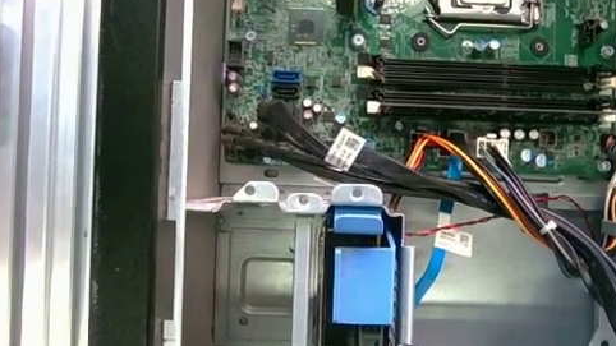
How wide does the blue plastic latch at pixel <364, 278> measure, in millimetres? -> roughly 21 mm
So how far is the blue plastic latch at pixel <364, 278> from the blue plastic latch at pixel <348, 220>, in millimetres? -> roughly 21 mm
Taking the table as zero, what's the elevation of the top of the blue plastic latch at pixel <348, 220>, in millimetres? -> roughly 160 mm
